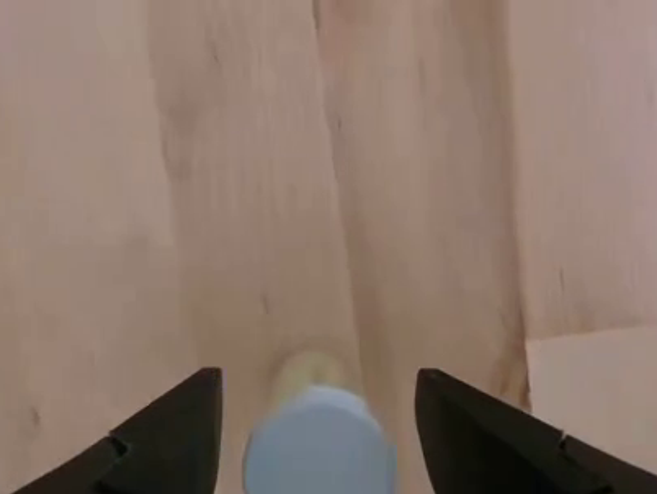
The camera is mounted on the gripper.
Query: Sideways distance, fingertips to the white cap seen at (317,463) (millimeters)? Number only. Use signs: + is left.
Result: +3
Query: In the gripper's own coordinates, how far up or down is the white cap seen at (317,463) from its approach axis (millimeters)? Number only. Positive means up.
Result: -5
